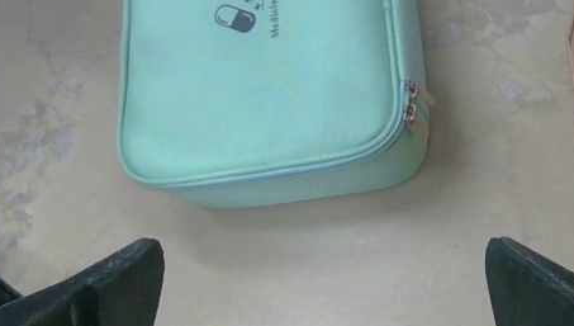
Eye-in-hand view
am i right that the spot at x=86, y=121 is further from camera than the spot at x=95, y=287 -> yes
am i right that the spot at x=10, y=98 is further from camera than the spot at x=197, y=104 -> yes
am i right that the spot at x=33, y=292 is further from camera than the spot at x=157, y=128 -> yes
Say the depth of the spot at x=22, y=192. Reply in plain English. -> Approximately 58.5 centimeters.
